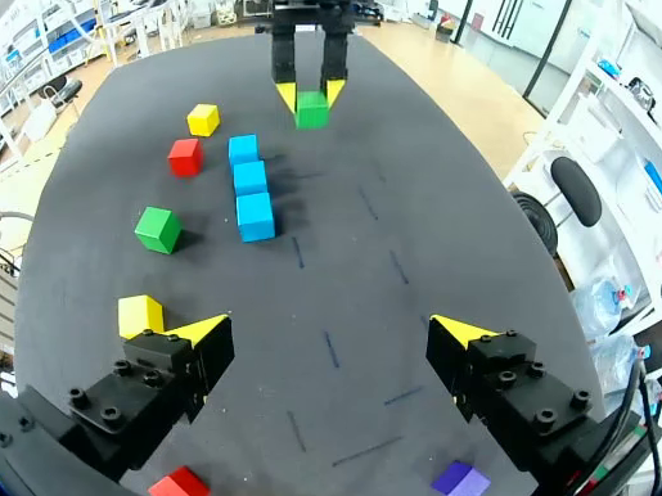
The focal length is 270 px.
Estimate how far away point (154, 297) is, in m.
0.191
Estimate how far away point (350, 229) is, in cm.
25.8
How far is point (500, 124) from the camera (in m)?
1.928
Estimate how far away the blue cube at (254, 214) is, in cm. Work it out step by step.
Real size ~ 3.8 cm
Opposite edges: (251, 195), (258, 239)
Apparent size = sqrt((258 - 251)**2 + (239 - 195)**2) = 45 px
Distance = focal length * real size / apparent size = 270 * 3.8 / 45 = 22.8 cm
